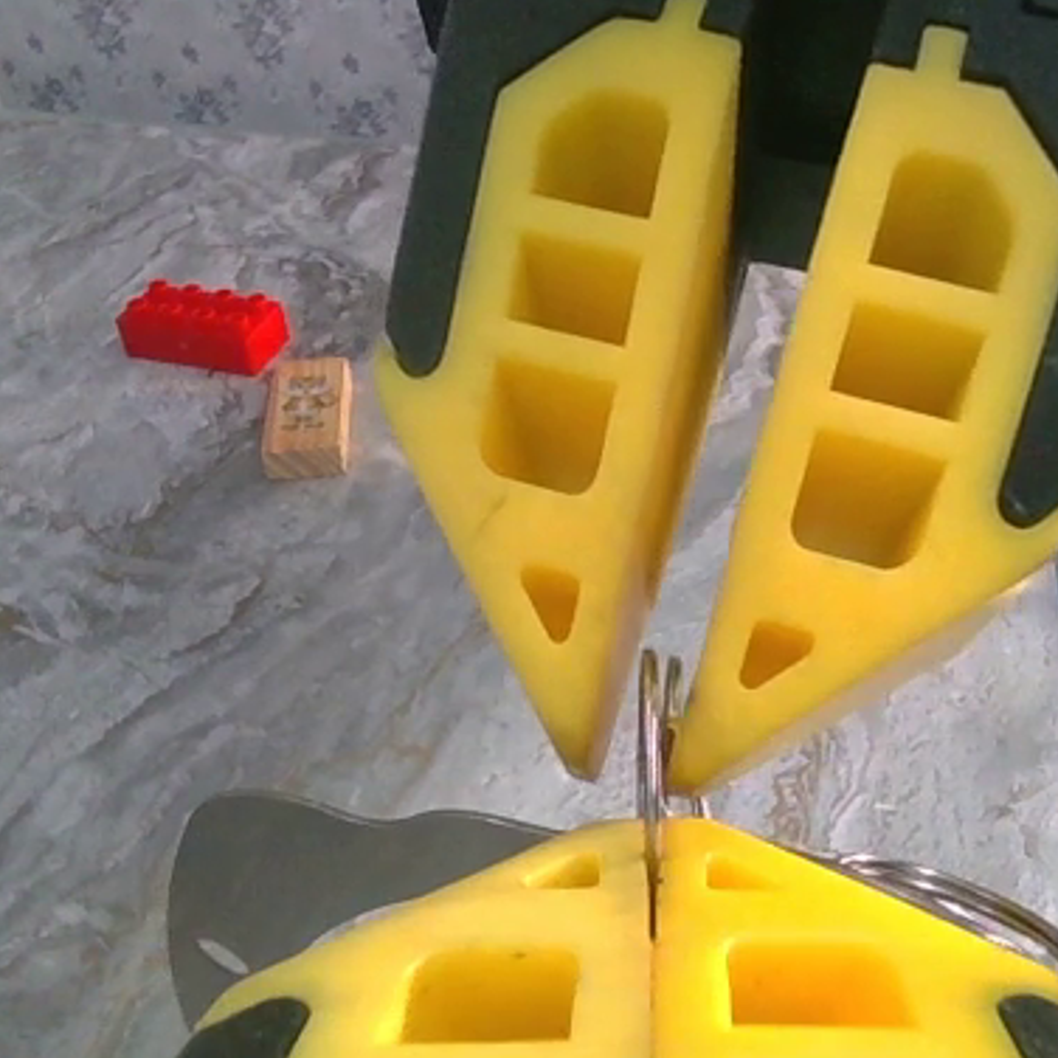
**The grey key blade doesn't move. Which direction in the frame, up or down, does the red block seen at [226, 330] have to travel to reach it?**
down

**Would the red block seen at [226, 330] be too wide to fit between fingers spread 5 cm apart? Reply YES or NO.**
NO

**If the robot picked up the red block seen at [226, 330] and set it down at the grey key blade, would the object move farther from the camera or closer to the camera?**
closer

